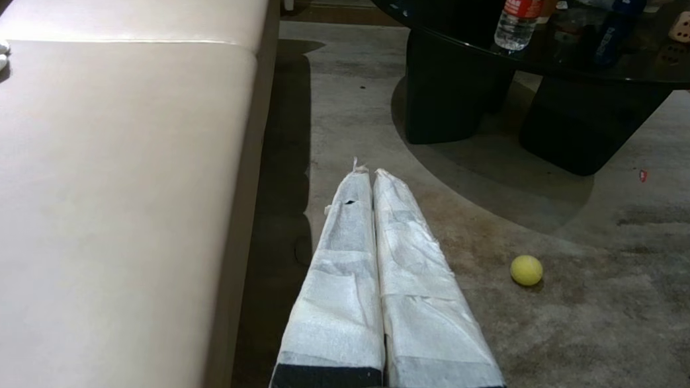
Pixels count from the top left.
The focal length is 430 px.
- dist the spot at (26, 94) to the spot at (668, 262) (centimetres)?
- ~135.8 centimetres
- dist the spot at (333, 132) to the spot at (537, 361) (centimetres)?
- ~83.6 centimetres
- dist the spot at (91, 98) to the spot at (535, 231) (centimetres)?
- ~100.6 centimetres
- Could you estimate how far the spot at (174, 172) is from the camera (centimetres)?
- ~49.0 centimetres
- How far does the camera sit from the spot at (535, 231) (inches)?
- ~43.1 inches
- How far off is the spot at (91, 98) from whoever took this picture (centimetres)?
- ~58.7 centimetres
